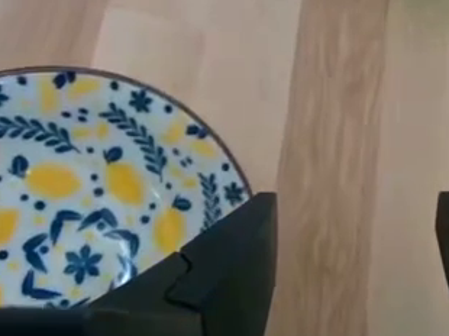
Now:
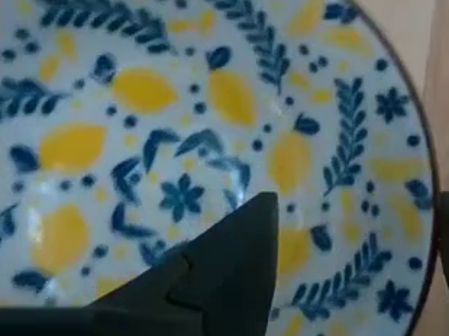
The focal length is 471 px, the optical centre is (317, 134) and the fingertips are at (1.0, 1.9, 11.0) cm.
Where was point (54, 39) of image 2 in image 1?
out of view
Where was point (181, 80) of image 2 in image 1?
[84, 171]
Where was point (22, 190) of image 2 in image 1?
out of view
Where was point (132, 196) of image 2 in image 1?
[41, 264]
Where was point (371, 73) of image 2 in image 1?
[220, 171]
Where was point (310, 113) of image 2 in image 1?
[184, 195]
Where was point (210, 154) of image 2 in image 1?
[106, 227]
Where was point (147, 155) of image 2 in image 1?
[53, 231]
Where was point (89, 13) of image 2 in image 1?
[8, 128]
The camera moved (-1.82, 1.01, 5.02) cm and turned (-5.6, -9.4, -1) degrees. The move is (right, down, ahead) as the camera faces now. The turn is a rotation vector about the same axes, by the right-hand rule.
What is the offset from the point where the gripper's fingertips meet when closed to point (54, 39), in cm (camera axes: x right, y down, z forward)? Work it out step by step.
In image 1: out of view, so can't triangulate
Estimated depth ≈ 10.8 cm
Right of the camera = (x − centre x) × depth ÷ focal length = (54 − 317) × 10.8 ÷ 471 = -6.0 cm
Down from the camera = (y − centre y) × depth ÷ focal length = (39 − 134) × 10.8 ÷ 471 = -2.2 cm
Offset = (right, down, depth) − fingertips = (-6.0, -2.2, 10.8) − (1.0, 1.9, 11.0) = (-7.0, -4.1, -0.2) cm
Between the fingers? no
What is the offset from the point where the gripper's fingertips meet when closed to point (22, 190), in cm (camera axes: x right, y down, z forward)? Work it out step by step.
In image 1: out of view, so can't triangulate
Estimated depth ≈ 11.5 cm
Right of the camera = (x − centre x) × depth ÷ focal length = (22 − 317) × 11.5 ÷ 471 = -7.2 cm
Down from the camera = (y − centre y) × depth ÷ focal length = (190 − 134) × 11.5 ÷ 471 = 1.4 cm
Offset = (right, down, depth) − fingertips = (-7.2, 1.4, 11.5) − (1.0, 1.9, 11.0) = (-8.2, -0.5, 0.5) cm
Between the fingers? no
